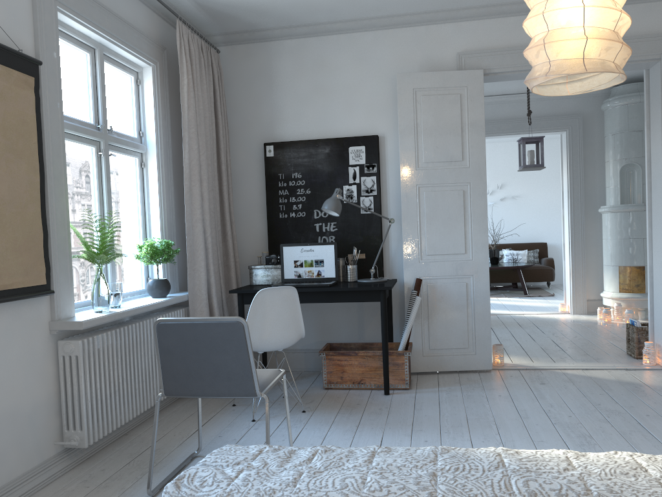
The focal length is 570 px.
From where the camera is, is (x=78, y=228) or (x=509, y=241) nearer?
(x=78, y=228)

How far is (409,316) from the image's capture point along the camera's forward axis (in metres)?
4.31

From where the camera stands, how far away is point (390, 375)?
4101 millimetres

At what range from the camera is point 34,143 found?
2.72 metres

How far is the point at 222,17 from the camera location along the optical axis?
4379mm

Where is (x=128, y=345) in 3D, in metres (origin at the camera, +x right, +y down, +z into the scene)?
(-1.16, 0.50, 3.29)

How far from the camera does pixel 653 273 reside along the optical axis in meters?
4.53

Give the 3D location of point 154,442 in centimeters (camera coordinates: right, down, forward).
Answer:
(-78, 81, 253)

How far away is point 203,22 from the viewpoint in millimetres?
4480

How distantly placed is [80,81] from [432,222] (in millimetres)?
2624

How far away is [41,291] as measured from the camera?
2732 millimetres

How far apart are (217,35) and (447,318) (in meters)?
2.96

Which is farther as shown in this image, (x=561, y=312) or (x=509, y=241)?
(x=509, y=241)

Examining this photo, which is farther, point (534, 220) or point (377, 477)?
point (534, 220)

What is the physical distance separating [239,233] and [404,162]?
1.51m

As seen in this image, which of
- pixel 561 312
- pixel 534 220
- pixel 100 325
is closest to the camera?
pixel 100 325

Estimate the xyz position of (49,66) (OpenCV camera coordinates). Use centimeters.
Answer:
(-141, -97, 288)

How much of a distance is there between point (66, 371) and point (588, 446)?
2655 millimetres

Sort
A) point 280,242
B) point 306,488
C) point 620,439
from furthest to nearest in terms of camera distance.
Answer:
point 280,242 → point 620,439 → point 306,488

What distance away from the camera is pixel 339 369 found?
416cm

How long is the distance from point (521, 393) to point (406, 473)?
2933 millimetres

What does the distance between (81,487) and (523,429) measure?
2298 millimetres

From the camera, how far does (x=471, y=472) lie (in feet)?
3.94
